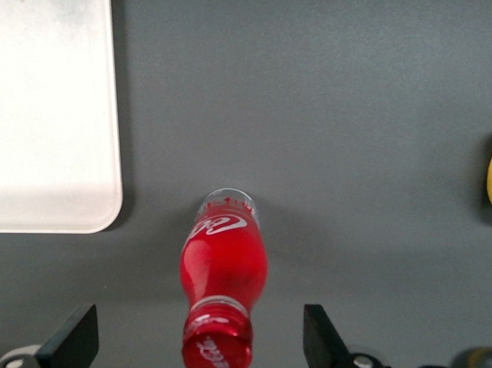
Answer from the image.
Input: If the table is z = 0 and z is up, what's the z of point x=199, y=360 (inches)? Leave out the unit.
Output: 7.3
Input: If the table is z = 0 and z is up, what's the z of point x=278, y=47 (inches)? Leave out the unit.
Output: 0.0
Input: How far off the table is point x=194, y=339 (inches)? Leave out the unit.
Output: 7.2
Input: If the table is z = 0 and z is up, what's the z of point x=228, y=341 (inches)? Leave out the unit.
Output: 7.3
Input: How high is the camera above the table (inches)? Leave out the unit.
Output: 11.8
